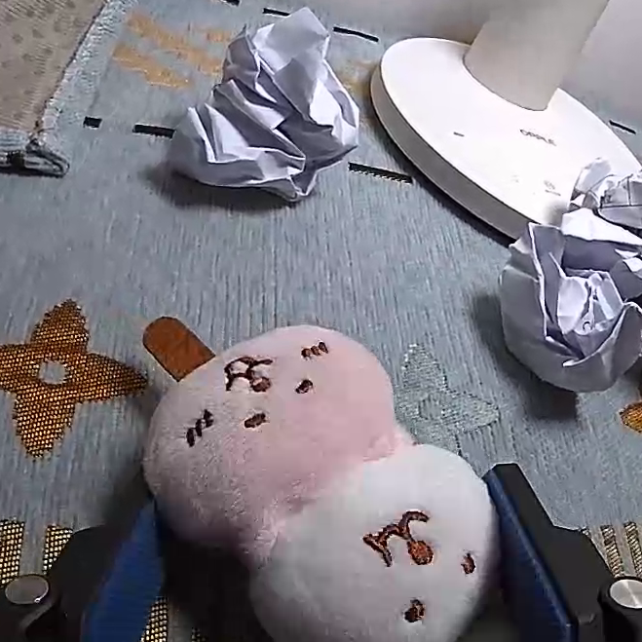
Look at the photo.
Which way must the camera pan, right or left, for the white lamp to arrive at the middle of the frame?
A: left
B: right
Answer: B
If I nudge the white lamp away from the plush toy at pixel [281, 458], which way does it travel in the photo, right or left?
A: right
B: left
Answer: A
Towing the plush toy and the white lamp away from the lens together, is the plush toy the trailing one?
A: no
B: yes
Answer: B
